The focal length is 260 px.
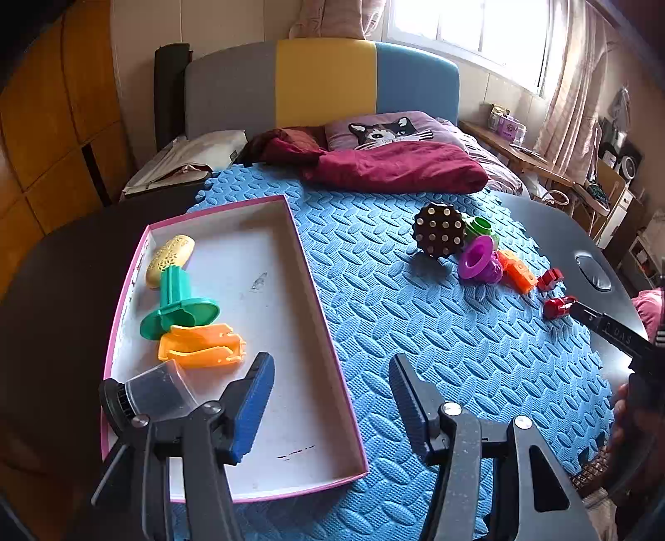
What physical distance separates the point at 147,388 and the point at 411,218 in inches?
13.79

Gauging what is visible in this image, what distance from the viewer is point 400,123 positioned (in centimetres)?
68.5

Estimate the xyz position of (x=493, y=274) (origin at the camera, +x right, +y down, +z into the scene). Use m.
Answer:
(0.178, -0.018, 0.238)

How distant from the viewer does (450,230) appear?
10.03 inches

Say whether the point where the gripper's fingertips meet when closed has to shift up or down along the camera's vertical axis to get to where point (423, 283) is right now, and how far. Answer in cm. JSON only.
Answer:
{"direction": "up", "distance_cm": 4.2}

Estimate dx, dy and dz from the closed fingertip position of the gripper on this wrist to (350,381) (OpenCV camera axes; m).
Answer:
(0.016, 0.035, 0.056)

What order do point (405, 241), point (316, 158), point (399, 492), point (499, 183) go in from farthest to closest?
point (499, 183) → point (316, 158) → point (405, 241) → point (399, 492)

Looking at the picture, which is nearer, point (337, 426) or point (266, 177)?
point (337, 426)

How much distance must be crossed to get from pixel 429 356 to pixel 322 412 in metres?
0.101

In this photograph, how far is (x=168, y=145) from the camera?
698 mm

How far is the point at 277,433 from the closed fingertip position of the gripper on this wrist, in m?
0.079

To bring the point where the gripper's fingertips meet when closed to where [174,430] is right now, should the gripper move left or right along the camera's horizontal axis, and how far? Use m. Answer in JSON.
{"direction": "left", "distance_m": 0.052}

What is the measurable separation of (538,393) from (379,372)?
0.171 metres

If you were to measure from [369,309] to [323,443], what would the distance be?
0.124 meters

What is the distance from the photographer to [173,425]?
67mm

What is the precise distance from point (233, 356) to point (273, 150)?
1.304ft

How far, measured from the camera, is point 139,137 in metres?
0.898

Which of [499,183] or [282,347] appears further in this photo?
[499,183]

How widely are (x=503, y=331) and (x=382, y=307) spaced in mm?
135

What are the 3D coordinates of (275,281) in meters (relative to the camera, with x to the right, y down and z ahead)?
(-0.052, -0.009, 0.244)

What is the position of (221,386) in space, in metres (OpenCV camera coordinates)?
(-0.083, 0.074, 0.175)

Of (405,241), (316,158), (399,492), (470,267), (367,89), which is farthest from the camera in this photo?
(367,89)

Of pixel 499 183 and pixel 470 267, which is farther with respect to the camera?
pixel 499 183

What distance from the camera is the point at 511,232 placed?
0.341 meters

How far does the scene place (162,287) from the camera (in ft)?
0.630

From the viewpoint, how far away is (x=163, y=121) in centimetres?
73.9

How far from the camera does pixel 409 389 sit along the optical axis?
8.8cm
